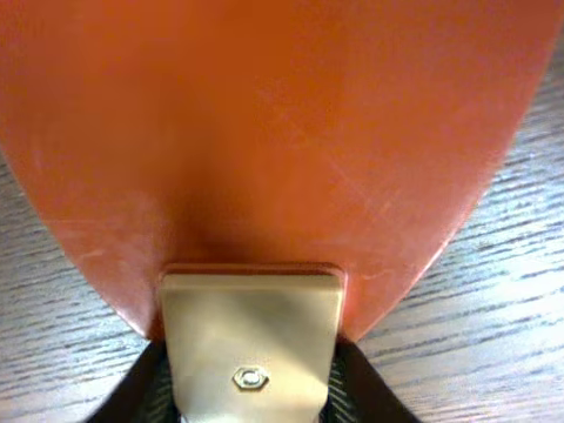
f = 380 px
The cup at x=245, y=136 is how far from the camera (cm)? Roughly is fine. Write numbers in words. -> Not visible
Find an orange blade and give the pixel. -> x=266, y=129
